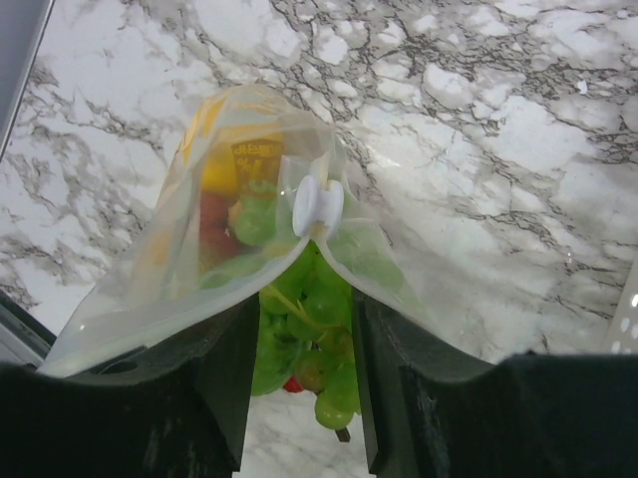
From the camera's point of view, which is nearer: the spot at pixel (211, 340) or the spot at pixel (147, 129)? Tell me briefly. Going with the spot at pixel (211, 340).
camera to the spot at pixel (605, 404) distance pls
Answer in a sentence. I'd say 0.030 metres.
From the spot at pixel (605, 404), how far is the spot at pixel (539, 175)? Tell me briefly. Approximately 0.264 metres.
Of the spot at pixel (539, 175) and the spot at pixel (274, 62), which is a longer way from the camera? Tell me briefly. Farther: the spot at pixel (274, 62)
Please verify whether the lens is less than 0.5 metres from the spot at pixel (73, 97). Yes.
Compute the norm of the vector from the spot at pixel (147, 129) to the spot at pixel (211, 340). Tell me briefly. About 0.317 metres.
